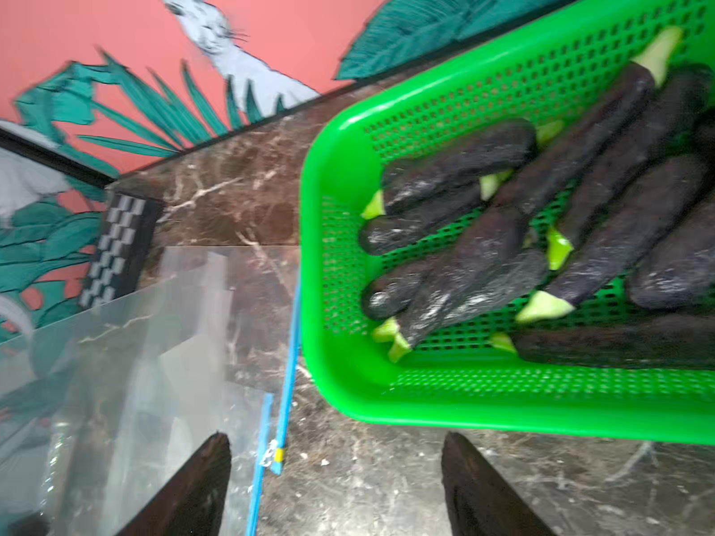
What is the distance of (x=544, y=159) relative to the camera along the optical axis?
0.877 ft

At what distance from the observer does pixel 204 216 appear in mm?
504

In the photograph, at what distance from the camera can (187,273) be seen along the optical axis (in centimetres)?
49.0

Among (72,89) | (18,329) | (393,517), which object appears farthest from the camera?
(18,329)

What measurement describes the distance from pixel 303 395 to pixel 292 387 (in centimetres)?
1.8

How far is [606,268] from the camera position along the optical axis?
24.6 cm

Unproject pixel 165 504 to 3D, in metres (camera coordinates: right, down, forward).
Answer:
(-0.042, 0.048, 0.061)

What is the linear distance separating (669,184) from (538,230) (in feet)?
0.274

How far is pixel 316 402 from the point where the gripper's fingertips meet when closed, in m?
0.280

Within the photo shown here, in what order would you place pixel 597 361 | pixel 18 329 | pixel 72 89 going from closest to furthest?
pixel 597 361
pixel 72 89
pixel 18 329

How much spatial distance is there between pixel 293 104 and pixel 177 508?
0.536 m

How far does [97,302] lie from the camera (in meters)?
0.530

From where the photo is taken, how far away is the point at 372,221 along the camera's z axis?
319 mm

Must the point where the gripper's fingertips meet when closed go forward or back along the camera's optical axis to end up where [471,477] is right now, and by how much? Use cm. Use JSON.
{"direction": "back", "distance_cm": 1.8}

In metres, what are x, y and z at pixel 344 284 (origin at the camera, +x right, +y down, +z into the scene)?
(-0.014, 0.016, 0.305)

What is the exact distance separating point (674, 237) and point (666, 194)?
0.100 feet

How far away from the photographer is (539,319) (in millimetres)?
266

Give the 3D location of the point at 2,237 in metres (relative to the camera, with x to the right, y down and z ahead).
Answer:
(-0.710, -0.057, 0.541)

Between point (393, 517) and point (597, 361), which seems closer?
point (597, 361)

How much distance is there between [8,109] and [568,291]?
0.881 meters

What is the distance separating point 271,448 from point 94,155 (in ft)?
2.268

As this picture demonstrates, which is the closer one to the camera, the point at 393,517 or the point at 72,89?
the point at 393,517

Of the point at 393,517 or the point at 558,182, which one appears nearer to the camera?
the point at 558,182

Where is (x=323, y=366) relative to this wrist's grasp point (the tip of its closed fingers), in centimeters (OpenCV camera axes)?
(-2.2, 2.6, 16.0)

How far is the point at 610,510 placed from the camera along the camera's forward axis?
0.241 m

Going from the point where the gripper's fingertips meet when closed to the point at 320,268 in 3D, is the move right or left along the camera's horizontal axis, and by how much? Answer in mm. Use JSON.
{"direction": "left", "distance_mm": 29}

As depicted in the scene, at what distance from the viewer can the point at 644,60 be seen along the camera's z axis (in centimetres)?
24.0
